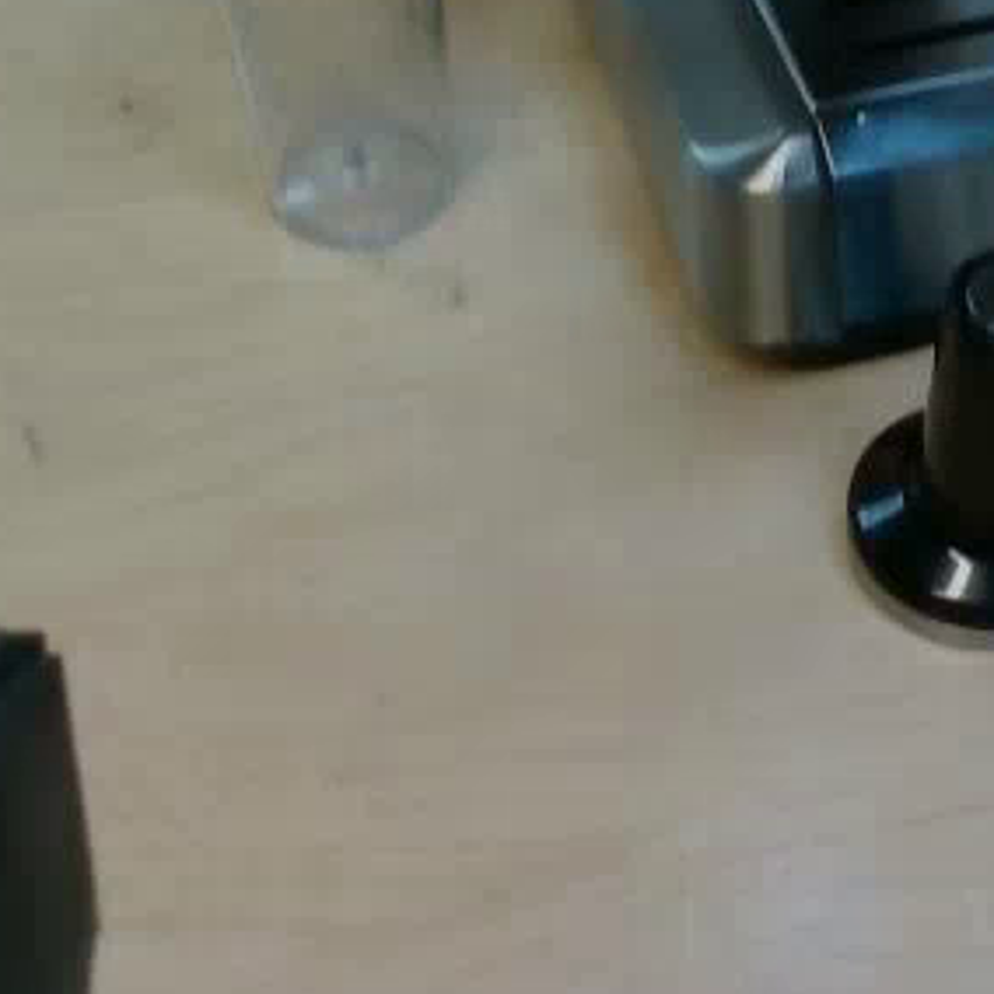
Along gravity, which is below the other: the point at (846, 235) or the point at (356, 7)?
The point at (846, 235)
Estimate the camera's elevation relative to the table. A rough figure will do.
Roughly 32 cm
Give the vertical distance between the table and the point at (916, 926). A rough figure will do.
Roughly 0 cm
